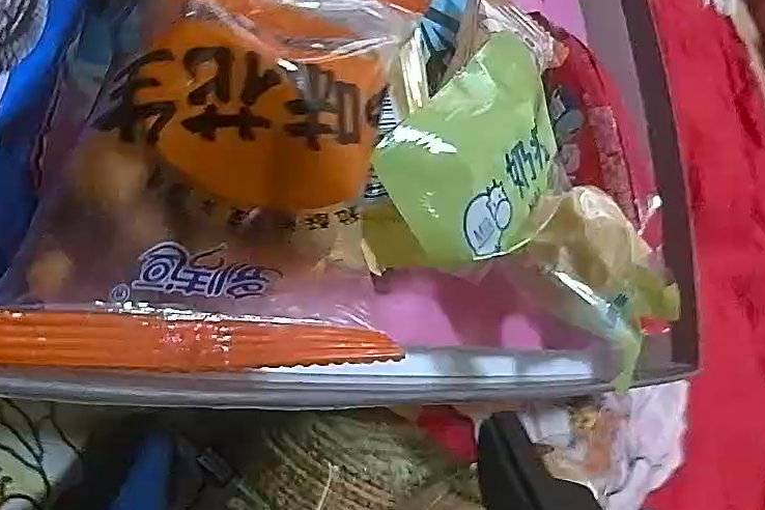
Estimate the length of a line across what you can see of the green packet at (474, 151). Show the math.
Physical size ≈ 4.0 cm
Opposite edges: (440, 89), (524, 242)
Size in pixels = √((524 − 440)² + (242 − 89)²) = 175 px
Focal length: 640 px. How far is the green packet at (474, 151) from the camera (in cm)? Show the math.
Depth = focal length × physical size ÷ size in pixels = 640 × 4.0 ÷ 175 = 14.6 cm
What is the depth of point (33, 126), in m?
0.09
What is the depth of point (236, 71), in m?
0.08
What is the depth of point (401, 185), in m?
0.12
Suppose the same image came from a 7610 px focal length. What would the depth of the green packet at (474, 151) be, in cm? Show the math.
Depth = focal length × physical size ÷ size in pixels = 7610 × 4.0 ÷ 175 = 173.9 cm
